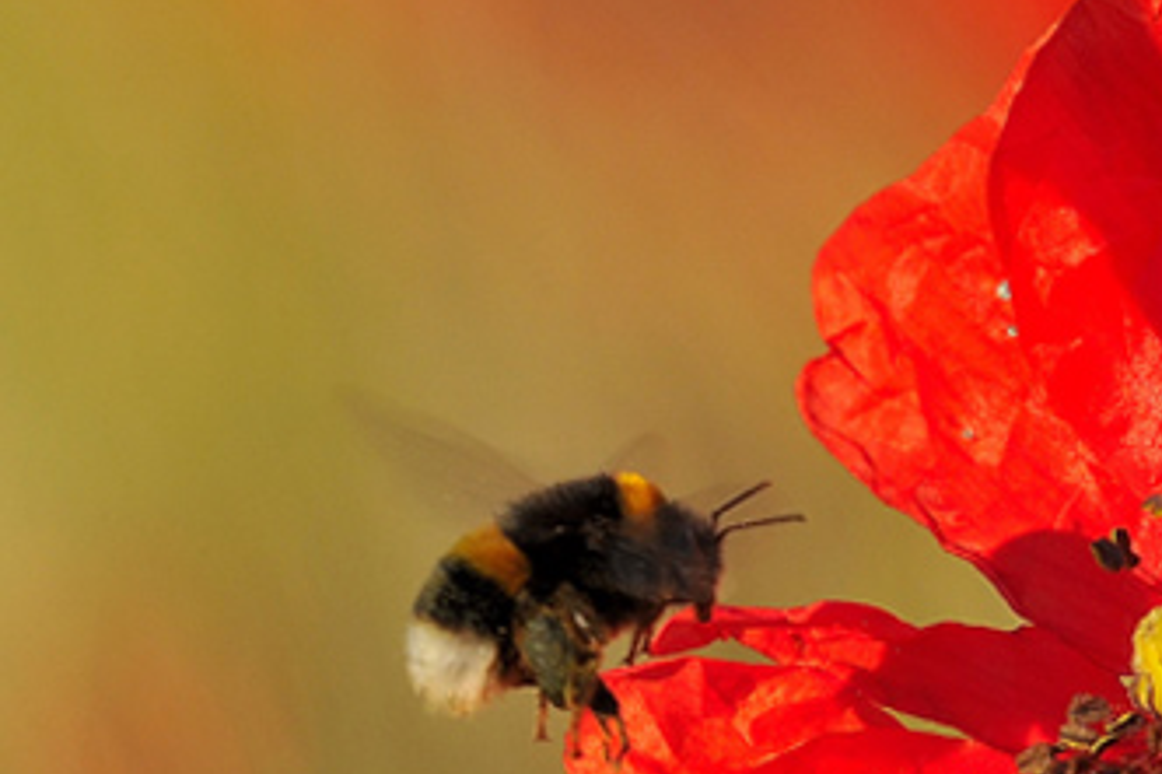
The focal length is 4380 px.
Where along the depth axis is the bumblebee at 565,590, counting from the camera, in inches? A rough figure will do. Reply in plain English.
The estimated depth of the bumblebee at 565,590 from the camera is 8 in.
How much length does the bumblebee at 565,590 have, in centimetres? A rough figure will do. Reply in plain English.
At full length, the bumblebee at 565,590 measures close to 2 cm.
